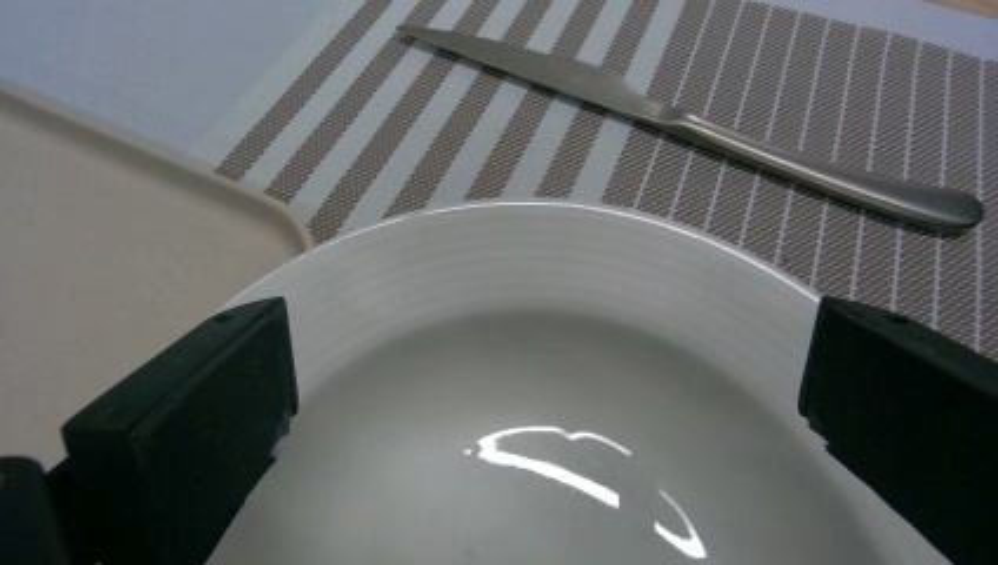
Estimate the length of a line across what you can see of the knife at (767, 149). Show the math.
Physical span ≈ 23.1 cm
Edge pixels: (402, 26), (977, 221)
Span in the image = sqrt((977 - 402)^2 + (221 - 26)^2) = 607 px
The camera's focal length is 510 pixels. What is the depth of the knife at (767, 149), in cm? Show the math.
Depth = focal length * physical span / span in the image = 510 * 23.1 / 607 = 19.4 cm
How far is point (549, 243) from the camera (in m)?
0.138
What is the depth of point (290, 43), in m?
0.222
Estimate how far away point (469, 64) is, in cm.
21.7
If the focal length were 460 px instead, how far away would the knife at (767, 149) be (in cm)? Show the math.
Depth = focal length * physical span / span in the image = 460 * 23.1 / 607 = 17.5 cm
